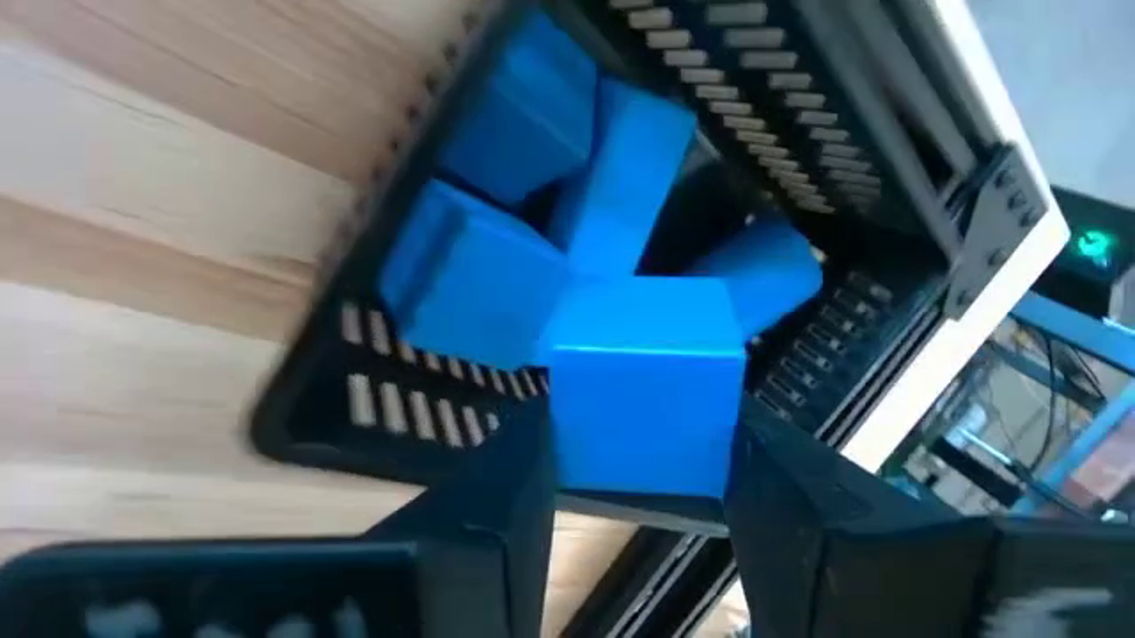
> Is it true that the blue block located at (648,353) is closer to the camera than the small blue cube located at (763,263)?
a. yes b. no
a.
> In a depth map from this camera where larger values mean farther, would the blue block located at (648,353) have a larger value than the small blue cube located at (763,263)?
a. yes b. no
b.
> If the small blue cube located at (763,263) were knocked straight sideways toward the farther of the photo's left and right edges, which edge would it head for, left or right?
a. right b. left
b.
